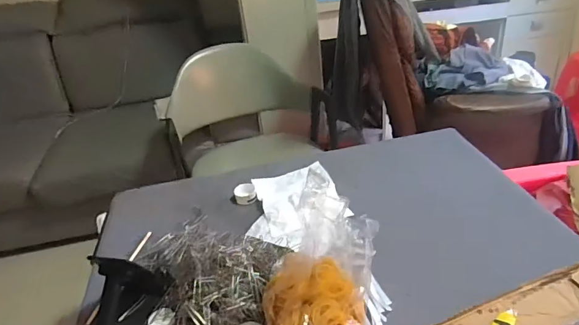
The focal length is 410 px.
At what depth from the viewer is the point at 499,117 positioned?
3.944 feet

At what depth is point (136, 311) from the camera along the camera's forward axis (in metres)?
0.561

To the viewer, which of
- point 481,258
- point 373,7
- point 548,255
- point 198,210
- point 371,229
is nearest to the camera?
point 371,229

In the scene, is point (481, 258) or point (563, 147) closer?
point (481, 258)

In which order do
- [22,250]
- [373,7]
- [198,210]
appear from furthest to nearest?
[22,250] → [373,7] → [198,210]

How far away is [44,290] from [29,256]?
182 mm

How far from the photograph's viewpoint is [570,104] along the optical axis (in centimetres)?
201.7

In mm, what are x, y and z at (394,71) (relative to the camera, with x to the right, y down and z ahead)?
(313, -271, 1180)

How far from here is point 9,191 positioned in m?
1.998

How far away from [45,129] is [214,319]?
1907 mm

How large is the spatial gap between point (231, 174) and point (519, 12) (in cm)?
191.0

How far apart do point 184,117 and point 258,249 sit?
0.915m

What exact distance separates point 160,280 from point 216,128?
1.138 metres

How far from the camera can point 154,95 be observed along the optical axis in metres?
2.151

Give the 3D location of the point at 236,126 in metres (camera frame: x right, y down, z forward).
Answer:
(-0.211, -0.151, 1.722)

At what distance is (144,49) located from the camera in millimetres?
2125

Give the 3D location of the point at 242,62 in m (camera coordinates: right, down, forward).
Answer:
(-0.160, -0.356, 1.474)

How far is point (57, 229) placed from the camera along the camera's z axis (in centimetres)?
214.9

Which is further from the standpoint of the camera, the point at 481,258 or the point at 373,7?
the point at 373,7

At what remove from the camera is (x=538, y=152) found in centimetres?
124.0

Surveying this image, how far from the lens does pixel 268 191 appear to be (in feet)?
2.408

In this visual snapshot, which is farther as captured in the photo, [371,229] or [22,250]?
[22,250]

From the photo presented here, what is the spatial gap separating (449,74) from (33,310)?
84.78 inches
